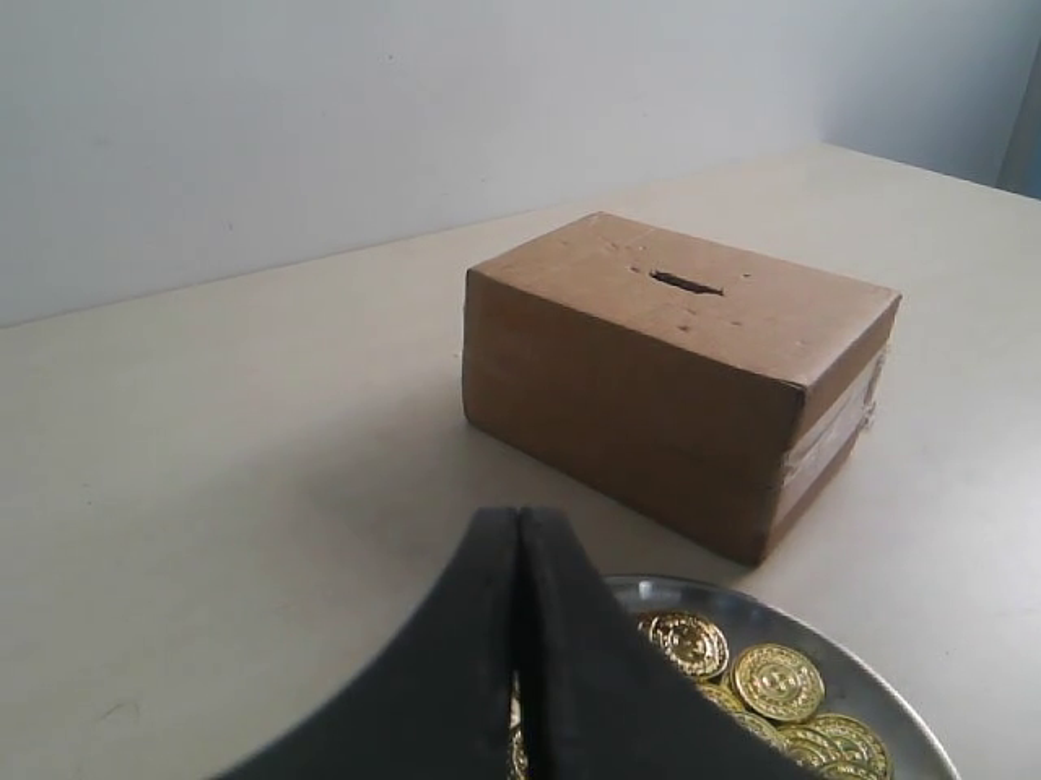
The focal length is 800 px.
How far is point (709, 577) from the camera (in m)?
0.390
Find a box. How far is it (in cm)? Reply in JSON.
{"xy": [692, 374], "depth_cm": 37.1}
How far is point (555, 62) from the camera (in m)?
0.766
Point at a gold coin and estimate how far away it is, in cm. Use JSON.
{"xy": [778, 683], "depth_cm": 33.1}
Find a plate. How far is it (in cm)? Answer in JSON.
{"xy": [858, 694], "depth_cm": 32.4}
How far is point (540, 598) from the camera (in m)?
0.090
